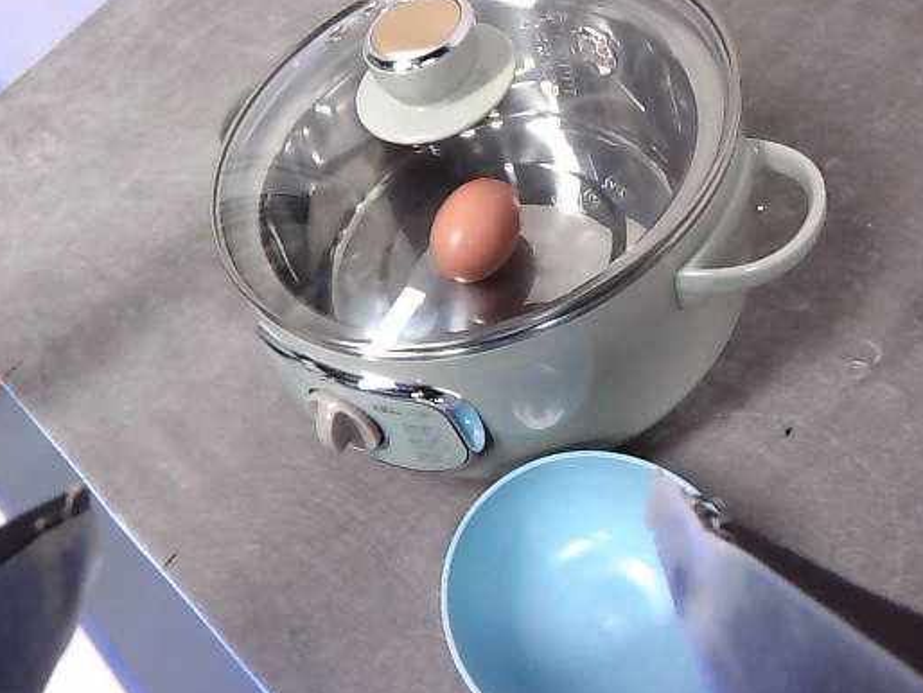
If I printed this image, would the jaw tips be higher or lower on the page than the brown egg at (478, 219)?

Lower.

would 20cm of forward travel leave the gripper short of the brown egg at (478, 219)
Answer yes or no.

Yes.

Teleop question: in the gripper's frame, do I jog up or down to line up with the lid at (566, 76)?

Up.

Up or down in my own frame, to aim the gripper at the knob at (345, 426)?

Down.

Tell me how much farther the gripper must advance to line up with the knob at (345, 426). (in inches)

About 8.9in.

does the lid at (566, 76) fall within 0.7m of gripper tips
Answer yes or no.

Yes.

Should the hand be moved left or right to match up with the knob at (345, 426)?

Left.

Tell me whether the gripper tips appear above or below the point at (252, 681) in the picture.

Above.

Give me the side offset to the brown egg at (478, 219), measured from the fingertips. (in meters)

Right: 0.049m.

